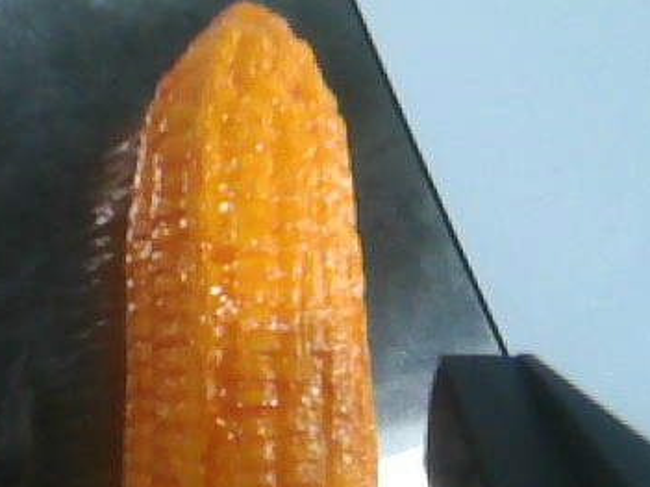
How far back from the lens is the point at (560, 243)?
Options: 14.8 inches | 10.4 inches | 21.1 inches
Answer:
10.4 inches
From the camera's viewpoint, is the point at (406, 271) closer in than the point at (432, 463)?
Options: No | Yes
Answer:
No
I'd like to know the distance between the point at (19, 195) and the point at (147, 399).
Options: 1.9 inches | 12.5 inches | 6.7 inches | 3.6 inches
Answer:
1.9 inches
